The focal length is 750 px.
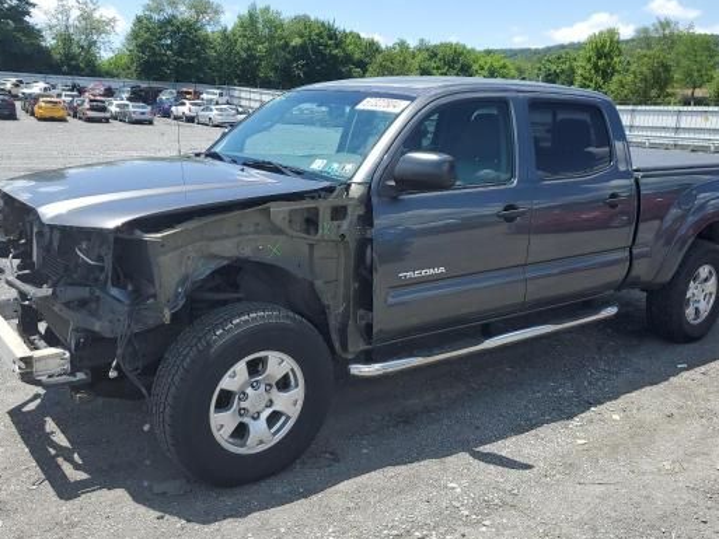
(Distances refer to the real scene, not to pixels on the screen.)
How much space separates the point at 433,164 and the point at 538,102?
4.83 feet

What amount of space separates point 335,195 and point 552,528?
6.50ft

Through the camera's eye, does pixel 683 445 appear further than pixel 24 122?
No

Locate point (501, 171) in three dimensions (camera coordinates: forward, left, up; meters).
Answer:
(4.71, -0.89, 0.62)

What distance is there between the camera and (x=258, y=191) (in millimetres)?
3807

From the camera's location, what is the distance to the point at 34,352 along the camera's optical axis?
11.4 feet

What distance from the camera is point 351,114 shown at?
15.1 ft

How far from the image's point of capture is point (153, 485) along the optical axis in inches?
148

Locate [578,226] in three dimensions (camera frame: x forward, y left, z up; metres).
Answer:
(5.10, -1.50, 0.30)

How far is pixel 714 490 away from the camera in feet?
12.8

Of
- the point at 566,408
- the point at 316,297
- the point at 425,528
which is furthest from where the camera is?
the point at 566,408

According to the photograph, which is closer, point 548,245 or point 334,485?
point 334,485

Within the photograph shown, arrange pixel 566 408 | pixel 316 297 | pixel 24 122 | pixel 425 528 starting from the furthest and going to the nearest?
1. pixel 24 122
2. pixel 566 408
3. pixel 316 297
4. pixel 425 528

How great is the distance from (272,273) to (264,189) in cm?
47

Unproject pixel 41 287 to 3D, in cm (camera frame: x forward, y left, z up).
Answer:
(384, 162, -9)

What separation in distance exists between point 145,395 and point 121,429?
0.79 m

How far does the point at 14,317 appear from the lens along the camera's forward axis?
14.6 feet

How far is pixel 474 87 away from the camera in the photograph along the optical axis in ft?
15.5

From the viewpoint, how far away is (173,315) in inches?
151

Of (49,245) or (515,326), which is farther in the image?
(515,326)

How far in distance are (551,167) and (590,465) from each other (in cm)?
198

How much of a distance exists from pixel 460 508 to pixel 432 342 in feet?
4.02

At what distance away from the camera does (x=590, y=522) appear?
3.55 meters
